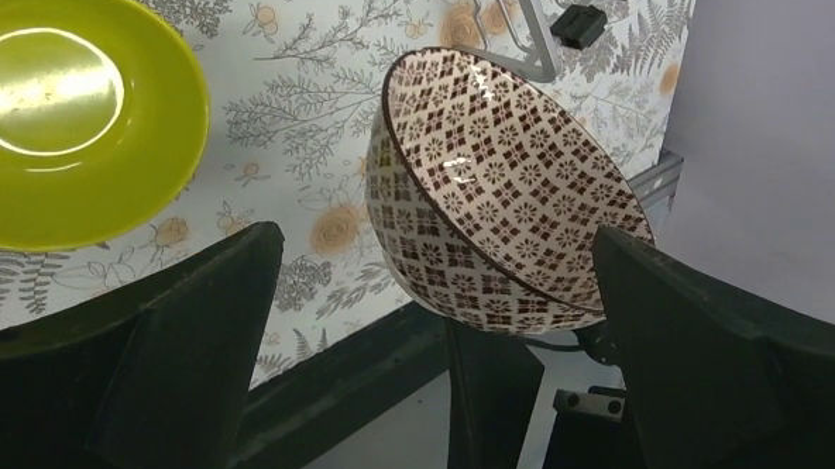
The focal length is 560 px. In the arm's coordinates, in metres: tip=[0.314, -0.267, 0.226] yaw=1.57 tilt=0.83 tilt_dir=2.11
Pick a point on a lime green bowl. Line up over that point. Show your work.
Lime green bowl: pixel (105, 102)
Spot straight below the gripper: (431, 231)
Offset right in the image ≈ -0.032 m
Offset up in the image ≈ -0.010 m (measured parallel to the ground, though from here the point appears above the landing spot)
Image right, in the arm's axes = (cos(yaw), sin(yaw)) = (cos(1.57), sin(1.57)) = (0.001, 1.000)
Image up, in the arm's axes = (-sin(yaw), cos(yaw)) = (-1.000, 0.001)
Move = offset right × image right + offset up × image up = -0.032 × (0.001, 1.000) + (-0.010) × (-1.000, 0.001) = (0.010, -0.032) m
Goal = tip + move = (0.314, -0.267) + (0.010, -0.032) = (0.324, -0.299) m
Length of the move = √(0.010² + (-0.032)²) = 0.034 m
Already lined up (within 0.02 m)? 0.034 ≥ 0.02, so no
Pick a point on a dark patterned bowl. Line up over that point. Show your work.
Dark patterned bowl: pixel (490, 189)
Spot straight below the gripper: (431, 231)
Offset right in the image ≈ 0.068 m
Offset up in the image ≈ -0.030 m (measured parallel to the ground, though from here the point appears above the landing spot)
Image right, in the arm's axes = (cos(yaw), sin(yaw)) = (cos(1.57), sin(1.57)) = (0.001, 1.000)
Image up, in the arm's axes = (-sin(yaw), cos(yaw)) = (-1.000, 0.001)
Move = offset right × image right + offset up × image up = 0.068 × (0.001, 1.000) + (-0.030) × (-1.000, 0.001) = (0.030, 0.068) m
Goal = tip + move = (0.314, -0.267) + (0.030, 0.068) = (0.344, -0.199) m
Length of the move = √(0.030² + 0.068²) = 0.074 m
Already lined up (within 0.02 m)? 0.074 ≥ 0.02, so no
